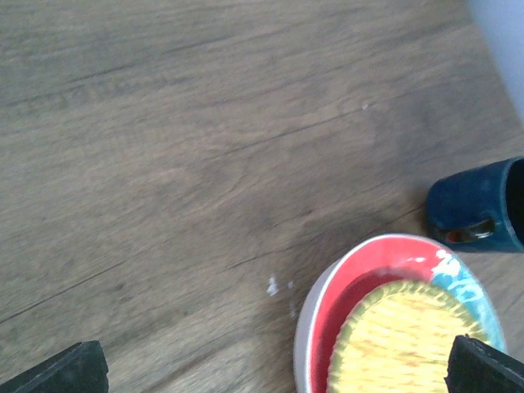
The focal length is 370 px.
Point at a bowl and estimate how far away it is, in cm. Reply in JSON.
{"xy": [388, 257], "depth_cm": 32.0}
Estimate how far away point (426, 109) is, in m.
0.450
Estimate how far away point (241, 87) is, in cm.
33.2
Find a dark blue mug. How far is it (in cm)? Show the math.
Position in the image: (491, 207)
Opposite edges: (489, 164), (489, 251)
Size in the image = 251 - 164 = 87 px
True size ≈ 8.2 cm
Depth = focal length * true size / size in the image = 370 * 8.2 / 87 = 34.9 cm
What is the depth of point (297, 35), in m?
0.377
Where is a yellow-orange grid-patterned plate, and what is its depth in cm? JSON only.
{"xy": [386, 386], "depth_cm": 28.8}
